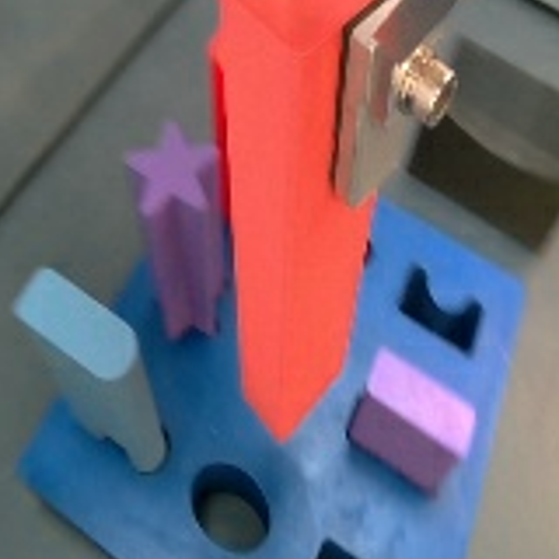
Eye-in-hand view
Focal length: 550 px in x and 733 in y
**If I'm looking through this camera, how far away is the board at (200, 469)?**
Around 30.8 cm.

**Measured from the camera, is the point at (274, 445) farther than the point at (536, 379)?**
No.

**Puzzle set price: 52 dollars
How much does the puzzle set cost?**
52 dollars

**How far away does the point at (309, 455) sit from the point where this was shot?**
Around 31.1 cm.

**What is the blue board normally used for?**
Fitting shaped pieces into matching holes

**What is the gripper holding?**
It doesn't appear to be holding anything.

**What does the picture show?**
A red gripper finger with a metal bracket is above a blue board with shaped holes, with a purple star-shaped piece, a purple rectangular block and a light blue rounded piece standing on it.

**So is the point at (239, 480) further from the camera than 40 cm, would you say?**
No.

